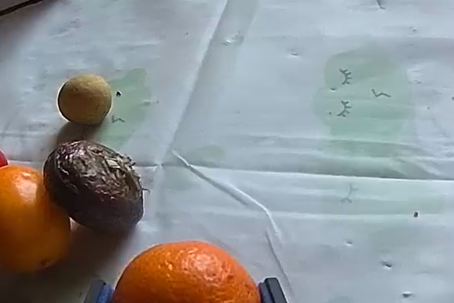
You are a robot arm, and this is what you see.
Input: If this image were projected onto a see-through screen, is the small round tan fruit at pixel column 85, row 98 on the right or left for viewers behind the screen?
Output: right
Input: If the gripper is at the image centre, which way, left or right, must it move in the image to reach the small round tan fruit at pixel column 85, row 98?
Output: left
